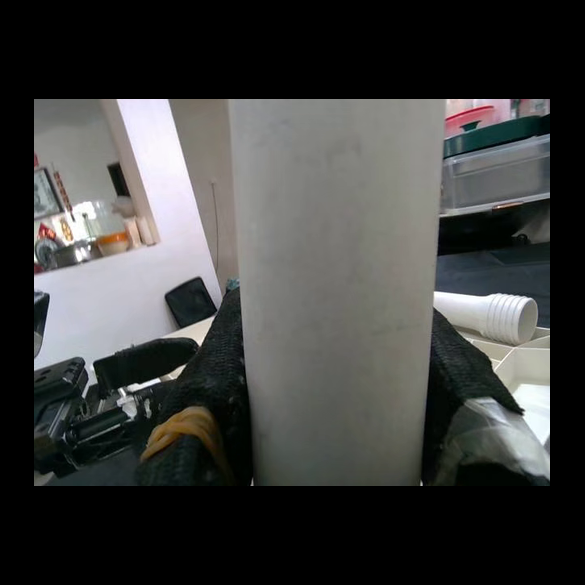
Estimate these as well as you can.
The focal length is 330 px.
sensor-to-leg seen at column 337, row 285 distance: 2 inches
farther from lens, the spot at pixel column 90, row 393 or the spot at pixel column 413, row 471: the spot at pixel column 90, row 393
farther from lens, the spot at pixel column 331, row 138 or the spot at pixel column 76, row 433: the spot at pixel column 76, row 433
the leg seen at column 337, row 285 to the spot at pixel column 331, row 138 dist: 1 inch
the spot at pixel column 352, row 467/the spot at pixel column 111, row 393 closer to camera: the spot at pixel column 352, row 467
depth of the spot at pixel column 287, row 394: 2 inches
